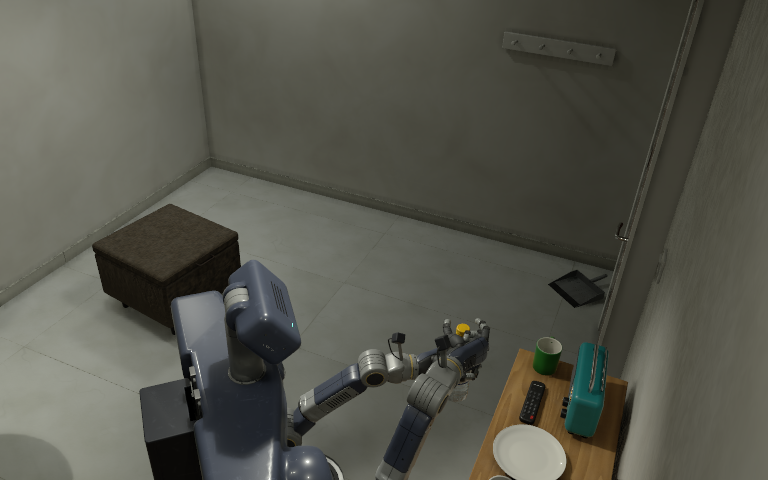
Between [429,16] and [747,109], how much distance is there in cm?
271.8

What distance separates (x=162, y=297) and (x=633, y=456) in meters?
2.344

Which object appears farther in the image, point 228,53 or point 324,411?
point 228,53

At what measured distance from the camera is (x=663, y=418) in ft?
4.130

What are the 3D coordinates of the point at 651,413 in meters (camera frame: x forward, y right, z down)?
(1.446, 0.591, 0.383)

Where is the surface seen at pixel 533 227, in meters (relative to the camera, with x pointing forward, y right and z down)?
(4.153, 0.948, -0.079)

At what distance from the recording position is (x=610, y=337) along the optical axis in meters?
2.596

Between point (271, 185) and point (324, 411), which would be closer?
point (324, 411)

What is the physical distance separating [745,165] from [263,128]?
12.689ft

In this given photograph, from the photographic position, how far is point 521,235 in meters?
4.217

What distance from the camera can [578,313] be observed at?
370.5cm

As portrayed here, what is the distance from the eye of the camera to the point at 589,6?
338.2 centimetres

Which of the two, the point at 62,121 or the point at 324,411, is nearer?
the point at 324,411

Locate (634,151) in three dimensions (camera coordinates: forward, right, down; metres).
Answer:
(3.657, 1.399, -0.494)

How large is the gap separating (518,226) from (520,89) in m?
0.898

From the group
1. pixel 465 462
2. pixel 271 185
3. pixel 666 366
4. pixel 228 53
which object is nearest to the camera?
pixel 666 366

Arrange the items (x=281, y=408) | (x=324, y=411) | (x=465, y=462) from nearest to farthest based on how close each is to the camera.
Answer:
(x=281, y=408), (x=324, y=411), (x=465, y=462)

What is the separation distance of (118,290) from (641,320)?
252.8cm

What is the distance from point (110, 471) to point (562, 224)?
2.819 metres

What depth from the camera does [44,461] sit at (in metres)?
2.741

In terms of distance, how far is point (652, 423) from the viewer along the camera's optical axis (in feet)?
4.555

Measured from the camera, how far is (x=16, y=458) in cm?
274.7

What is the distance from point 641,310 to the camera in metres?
2.481
